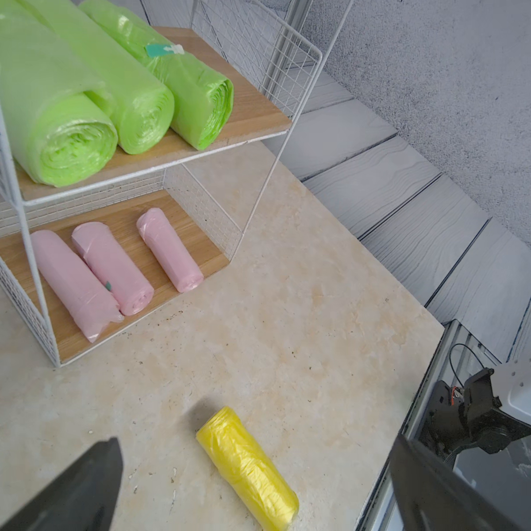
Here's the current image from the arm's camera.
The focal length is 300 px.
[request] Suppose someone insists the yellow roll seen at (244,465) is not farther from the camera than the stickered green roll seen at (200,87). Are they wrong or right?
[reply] wrong
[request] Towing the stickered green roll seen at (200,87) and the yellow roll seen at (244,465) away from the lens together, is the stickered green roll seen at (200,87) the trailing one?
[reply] yes
